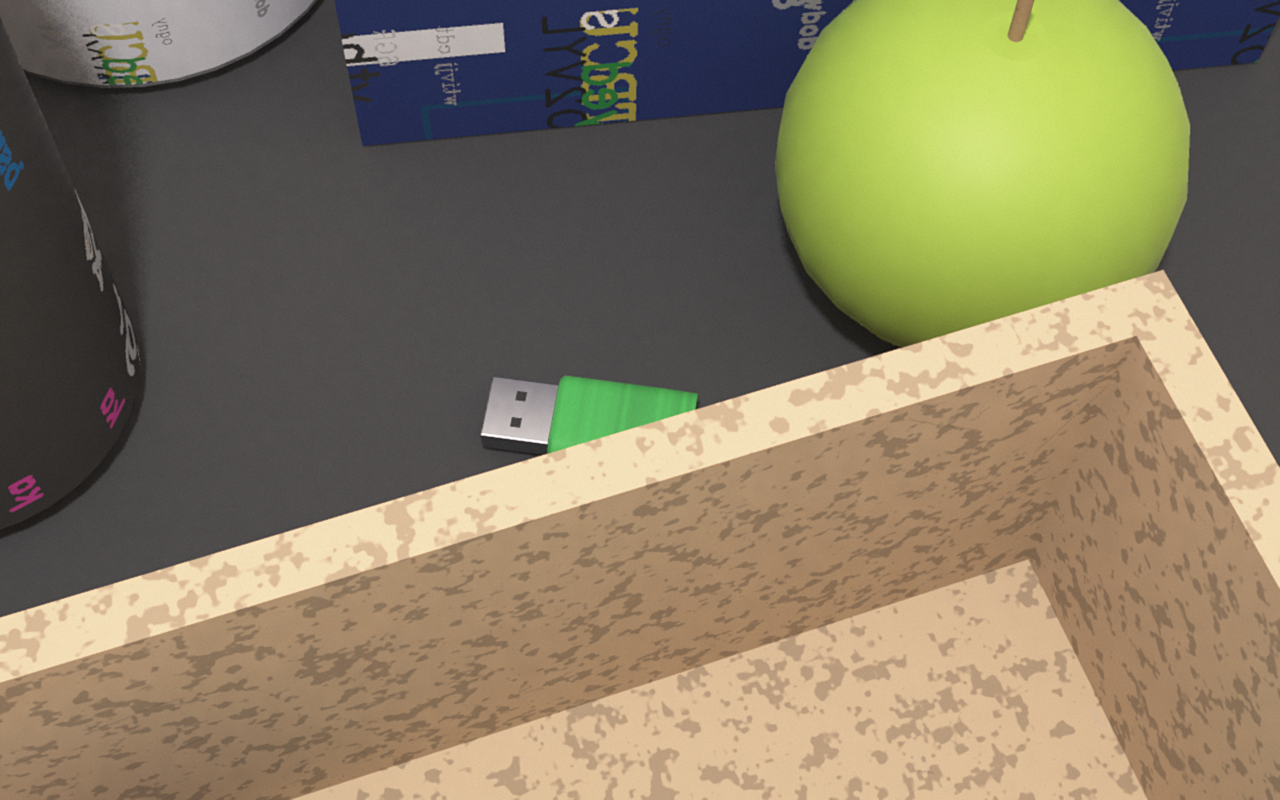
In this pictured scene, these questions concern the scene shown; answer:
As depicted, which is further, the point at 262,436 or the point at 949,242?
the point at 262,436

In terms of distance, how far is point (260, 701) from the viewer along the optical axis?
24.6cm

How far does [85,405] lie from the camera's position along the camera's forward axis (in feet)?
0.97

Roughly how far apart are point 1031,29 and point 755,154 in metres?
0.08

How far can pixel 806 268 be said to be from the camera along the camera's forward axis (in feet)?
1.02

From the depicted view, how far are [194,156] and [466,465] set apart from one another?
0.09m

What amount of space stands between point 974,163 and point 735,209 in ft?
0.24

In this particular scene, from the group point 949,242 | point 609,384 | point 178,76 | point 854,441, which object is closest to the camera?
point 854,441

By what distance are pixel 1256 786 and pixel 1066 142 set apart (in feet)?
0.33

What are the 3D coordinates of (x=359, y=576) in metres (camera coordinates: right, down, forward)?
(-0.035, 0.022, 0.224)

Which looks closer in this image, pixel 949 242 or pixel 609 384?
pixel 949 242

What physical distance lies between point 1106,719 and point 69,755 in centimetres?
15.9

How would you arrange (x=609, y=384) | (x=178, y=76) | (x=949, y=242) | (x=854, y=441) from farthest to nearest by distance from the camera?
(x=178, y=76) → (x=609, y=384) → (x=949, y=242) → (x=854, y=441)

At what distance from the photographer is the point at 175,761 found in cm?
25.4

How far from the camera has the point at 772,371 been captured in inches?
12.82

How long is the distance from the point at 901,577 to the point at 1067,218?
6.3cm

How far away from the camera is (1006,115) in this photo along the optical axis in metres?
0.28

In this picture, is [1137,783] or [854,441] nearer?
[854,441]

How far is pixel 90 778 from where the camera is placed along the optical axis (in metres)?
0.25

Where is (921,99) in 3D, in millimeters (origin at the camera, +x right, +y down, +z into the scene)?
(44, -47, 280)

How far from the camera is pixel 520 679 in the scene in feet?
0.89

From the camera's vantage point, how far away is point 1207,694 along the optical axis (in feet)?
0.83

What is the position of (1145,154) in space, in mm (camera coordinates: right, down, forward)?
(79, -38, 283)
